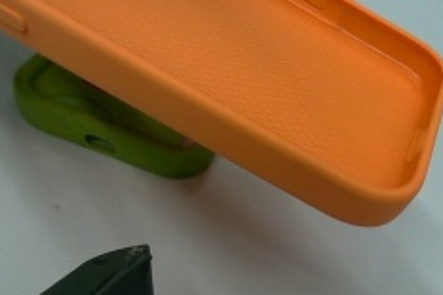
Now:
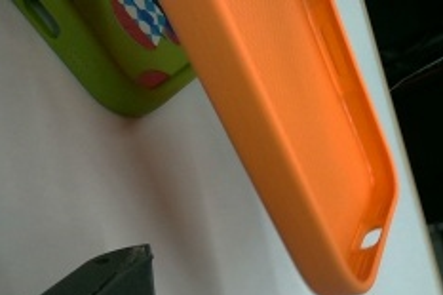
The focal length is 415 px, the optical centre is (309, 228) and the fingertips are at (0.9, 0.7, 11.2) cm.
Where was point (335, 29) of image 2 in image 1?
out of view
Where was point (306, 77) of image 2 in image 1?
[280, 40]
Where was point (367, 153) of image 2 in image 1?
[397, 57]
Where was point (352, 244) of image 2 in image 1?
[408, 154]
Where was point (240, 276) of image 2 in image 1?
[361, 254]
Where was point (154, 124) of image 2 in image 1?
[219, 169]
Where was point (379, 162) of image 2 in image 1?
[416, 58]
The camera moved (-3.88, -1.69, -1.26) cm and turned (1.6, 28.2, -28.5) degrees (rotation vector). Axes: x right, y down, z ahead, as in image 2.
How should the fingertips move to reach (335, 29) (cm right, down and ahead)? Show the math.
In image 1: out of view, so can't triangulate
Estimated depth: about 13.2 cm
Right of the camera = (x - centre x) * depth / focal length = (335 - 309) * 13.2 / 415 = 0.8 cm
Down from the camera = (y - centre y) * depth / focal length = (29 - 228) * 13.2 / 415 = -6.3 cm
Offset = (right, down, depth) - fingertips = (0.8, -6.3, 13.2) - (0.9, 0.7, 11.2) = (-0.1, -7.0, 2.0) cm
Would closing now pinch that exact spot? no
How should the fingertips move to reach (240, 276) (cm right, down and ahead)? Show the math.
In image 1: (361, 254)
Lens distortion: small
With the camera's turn undone = (361, 254) rotated by (-1.6, -28.2, 28.5) degrees = (134, 238)
Parallax in x = 134 - 240 = -106 px
Pixels from centre = 134 - 309 = -175 px
Depth = (focal length * move right - pixels from centre * move ahead) / parallax = (415 * (-3.88) - (-175) * (-1.26)) / (-106) = (-1610.2 - 220.5) / (-106) = -1830.7 / (-106) = 17.3 cm
Right of the camera = (x - centre x) * depth / focal length = (240 - 309) * 17.3 / 415 = -2.9 cm
Down from the camera = (y - centre y) * depth / focal length = (276 - 228) * 17.3 / 415 = 2.0 cm
Offset = (right, down, depth) - fingertips = (-2.9, 2.0, 17.3) - (0.9, 0.7, 11.2) = (-3.8, 1.3, 6.1) cm
Would closing now pinch that exact spot? no
